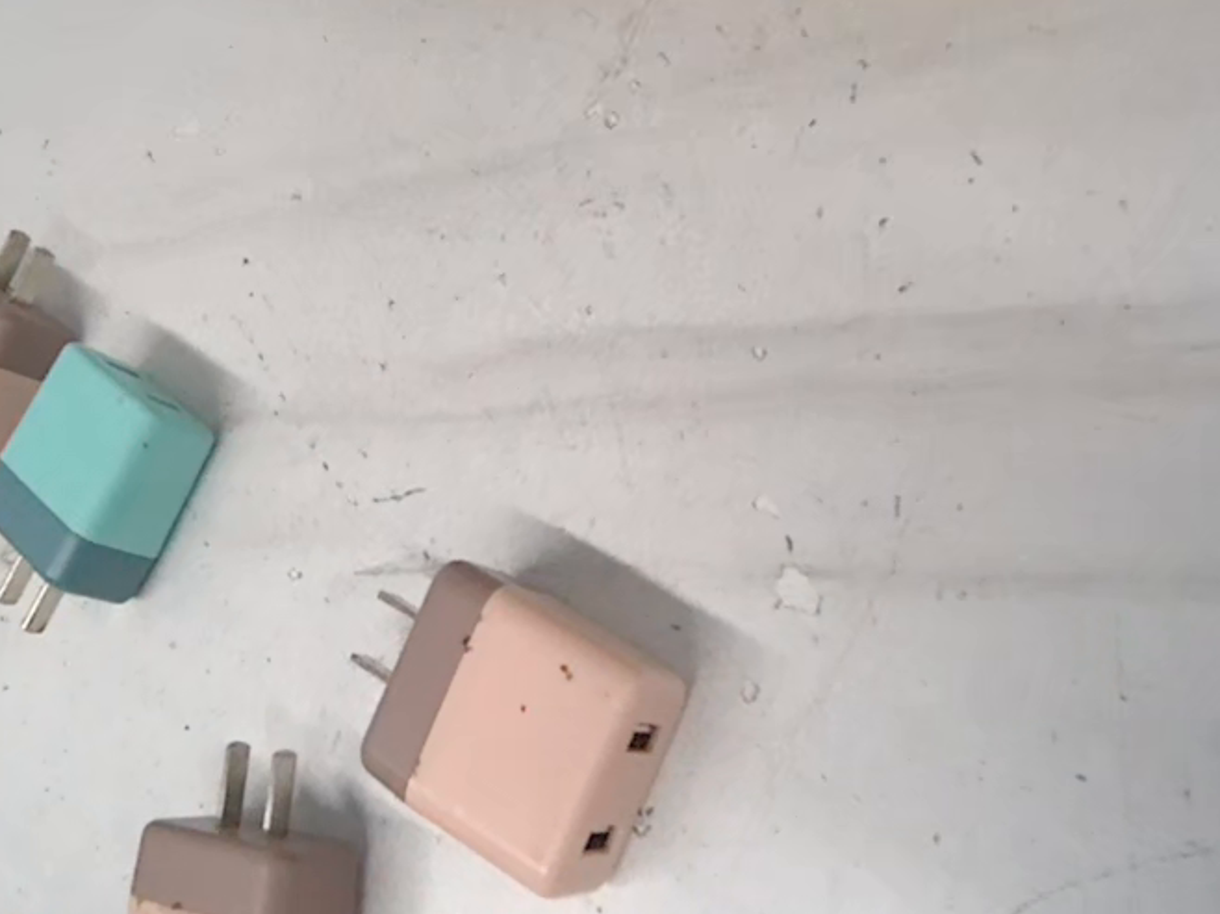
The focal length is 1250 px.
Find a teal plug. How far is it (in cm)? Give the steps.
Position in the image: (99, 473)
Edge pixels: (42, 579), (145, 380)
Size in pixels = √((145 - 42)² + (579 - 380)²) = 224 px
True size ≈ 4.9 cm
Depth = focal length × true size / size in pixels = 1250 × 4.9 / 224 = 27.3 cm
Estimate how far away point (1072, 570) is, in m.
0.201
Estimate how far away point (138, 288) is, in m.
0.335
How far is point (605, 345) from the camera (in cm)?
25.6
